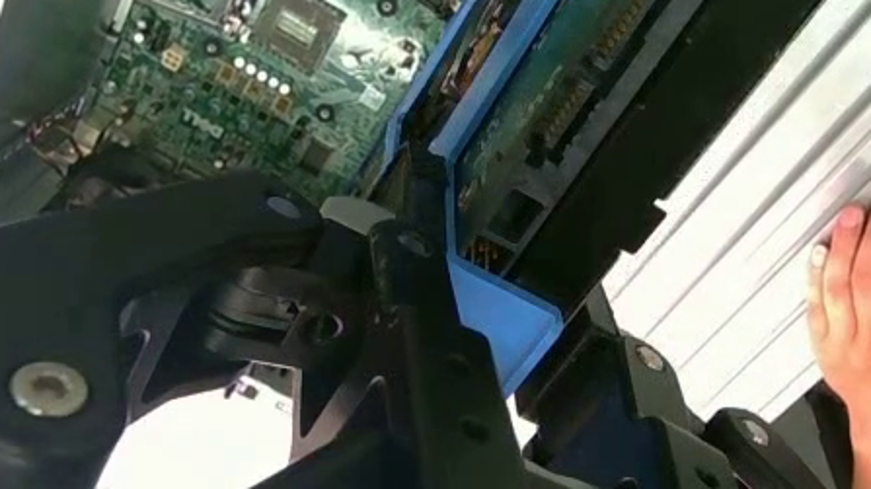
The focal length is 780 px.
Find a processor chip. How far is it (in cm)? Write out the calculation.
Position in the image: (297, 26)
Edges: (266, 7), (330, 44)
Apparent size = √((330 − 266)² + (44 − 7)²) = 74 px
True size ≈ 4.1 cm
Depth = focal length × true size / apparent size = 780 × 4.1 / 74 = 43.2 cm
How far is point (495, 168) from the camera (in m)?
0.135
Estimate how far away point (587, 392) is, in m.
0.129
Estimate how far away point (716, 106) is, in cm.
11.6
